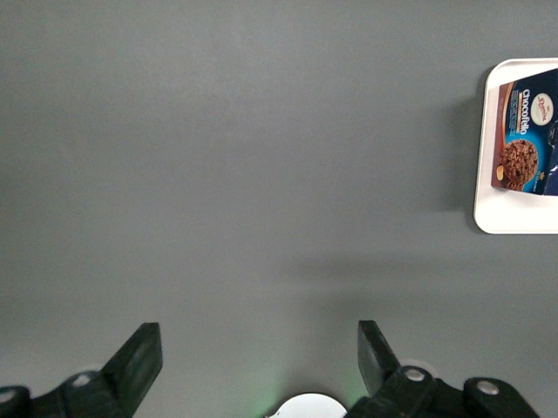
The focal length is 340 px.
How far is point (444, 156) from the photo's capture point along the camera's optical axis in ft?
1.644

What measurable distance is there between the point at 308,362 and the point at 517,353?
1.194ft

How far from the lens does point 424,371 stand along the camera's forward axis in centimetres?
10.5

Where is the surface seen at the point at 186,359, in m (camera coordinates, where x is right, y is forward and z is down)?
(-0.174, 0.616, 0.267)

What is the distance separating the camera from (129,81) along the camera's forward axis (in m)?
0.489

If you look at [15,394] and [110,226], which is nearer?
[15,394]

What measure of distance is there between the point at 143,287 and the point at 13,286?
228mm

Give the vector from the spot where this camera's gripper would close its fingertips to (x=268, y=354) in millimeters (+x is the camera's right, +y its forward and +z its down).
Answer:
(-12, 448, 204)

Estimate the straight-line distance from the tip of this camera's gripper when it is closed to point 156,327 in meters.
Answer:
0.046

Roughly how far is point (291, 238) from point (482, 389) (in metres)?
0.457

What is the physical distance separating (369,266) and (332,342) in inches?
6.19

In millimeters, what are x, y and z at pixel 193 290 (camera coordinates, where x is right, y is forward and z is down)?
(-150, 580, 132)

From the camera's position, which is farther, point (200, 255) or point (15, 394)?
point (200, 255)

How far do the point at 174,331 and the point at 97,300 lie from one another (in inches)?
5.72

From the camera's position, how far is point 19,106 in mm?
501

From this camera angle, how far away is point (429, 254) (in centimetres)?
54.5

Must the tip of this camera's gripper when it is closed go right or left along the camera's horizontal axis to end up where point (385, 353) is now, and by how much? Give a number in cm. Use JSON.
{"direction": "right", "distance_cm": 4.9}

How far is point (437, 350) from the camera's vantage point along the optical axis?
0.586 meters

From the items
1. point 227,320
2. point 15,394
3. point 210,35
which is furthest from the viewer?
point 227,320

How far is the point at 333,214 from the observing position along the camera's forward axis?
1.759ft

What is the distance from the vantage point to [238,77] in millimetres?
484

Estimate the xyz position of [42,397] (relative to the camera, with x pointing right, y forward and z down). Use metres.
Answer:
(-0.074, 0.105, 0.057)

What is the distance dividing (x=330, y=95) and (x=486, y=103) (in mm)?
217

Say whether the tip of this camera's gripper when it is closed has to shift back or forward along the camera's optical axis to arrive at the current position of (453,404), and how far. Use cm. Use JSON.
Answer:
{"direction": "back", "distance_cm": 6.6}

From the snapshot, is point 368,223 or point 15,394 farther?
point 368,223

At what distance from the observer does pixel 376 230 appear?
54.0 centimetres

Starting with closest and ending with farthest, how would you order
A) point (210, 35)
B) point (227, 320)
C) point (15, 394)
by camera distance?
1. point (15, 394)
2. point (210, 35)
3. point (227, 320)
